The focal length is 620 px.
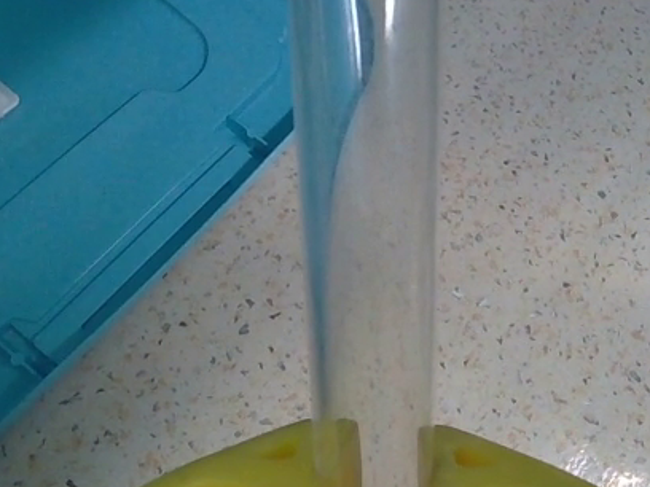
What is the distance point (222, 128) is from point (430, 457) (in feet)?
0.607

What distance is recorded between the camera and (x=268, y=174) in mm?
242

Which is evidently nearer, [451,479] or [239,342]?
[451,479]

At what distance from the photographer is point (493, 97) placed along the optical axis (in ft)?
0.877

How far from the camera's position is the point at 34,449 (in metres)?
0.202

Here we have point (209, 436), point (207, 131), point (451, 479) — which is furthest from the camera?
point (207, 131)

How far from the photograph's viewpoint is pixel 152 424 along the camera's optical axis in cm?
20.8

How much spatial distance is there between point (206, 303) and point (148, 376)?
3.1cm

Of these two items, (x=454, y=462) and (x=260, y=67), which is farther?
(x=260, y=67)

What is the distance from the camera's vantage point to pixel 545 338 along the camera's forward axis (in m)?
0.234

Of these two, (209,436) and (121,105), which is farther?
(121,105)

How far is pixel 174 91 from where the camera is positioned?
0.803 ft

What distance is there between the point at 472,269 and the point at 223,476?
0.181 m

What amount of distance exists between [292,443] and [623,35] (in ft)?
0.934

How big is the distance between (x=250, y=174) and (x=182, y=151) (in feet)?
0.102

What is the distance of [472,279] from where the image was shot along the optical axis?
23.8 centimetres

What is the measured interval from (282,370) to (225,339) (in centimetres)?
2.3

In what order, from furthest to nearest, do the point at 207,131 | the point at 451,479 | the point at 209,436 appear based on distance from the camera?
1. the point at 207,131
2. the point at 209,436
3. the point at 451,479

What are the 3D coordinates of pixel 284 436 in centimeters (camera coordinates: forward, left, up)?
(8.5, 0.5, -2.6)

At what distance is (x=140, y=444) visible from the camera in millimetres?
206

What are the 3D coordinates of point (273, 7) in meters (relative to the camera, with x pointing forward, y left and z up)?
(0.262, 0.022, 0.100)

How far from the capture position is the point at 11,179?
22.4 cm

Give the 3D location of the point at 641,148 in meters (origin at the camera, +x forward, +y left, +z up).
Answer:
(0.268, -0.142, 0.043)
